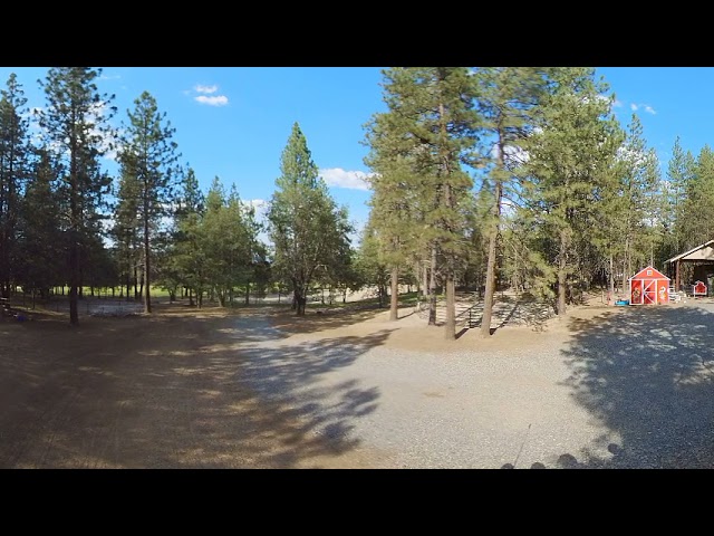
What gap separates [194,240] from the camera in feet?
93.9

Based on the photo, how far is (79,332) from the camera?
1622cm

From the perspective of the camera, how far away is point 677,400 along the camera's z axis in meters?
6.95

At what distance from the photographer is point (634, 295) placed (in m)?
20.8

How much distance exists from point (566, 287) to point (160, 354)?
17.9 m

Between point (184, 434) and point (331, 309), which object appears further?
point (331, 309)

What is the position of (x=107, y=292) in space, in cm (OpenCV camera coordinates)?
(-3011, 290, 5125)

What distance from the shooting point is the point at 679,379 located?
8.20 meters

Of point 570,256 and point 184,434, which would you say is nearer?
point 184,434

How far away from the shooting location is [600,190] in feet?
58.1

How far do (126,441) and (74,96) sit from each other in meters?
17.7

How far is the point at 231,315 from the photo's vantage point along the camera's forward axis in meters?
25.7

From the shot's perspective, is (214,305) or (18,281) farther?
(214,305)

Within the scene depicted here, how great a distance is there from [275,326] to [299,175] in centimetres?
910

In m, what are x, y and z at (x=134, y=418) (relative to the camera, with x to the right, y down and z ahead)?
(-3.21, 2.16, 6.11)

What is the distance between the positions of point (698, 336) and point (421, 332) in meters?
8.18

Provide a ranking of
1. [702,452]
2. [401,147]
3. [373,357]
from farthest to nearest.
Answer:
[401,147] > [373,357] > [702,452]

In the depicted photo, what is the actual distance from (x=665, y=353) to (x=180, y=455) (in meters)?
11.1

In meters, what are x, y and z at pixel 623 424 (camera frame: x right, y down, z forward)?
(3.71, 2.18, 5.91)

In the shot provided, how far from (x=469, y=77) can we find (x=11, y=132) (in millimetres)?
18935

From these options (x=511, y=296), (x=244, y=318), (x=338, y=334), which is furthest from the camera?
(x=511, y=296)

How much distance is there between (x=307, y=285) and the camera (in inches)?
1010

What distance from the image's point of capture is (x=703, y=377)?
8.13m
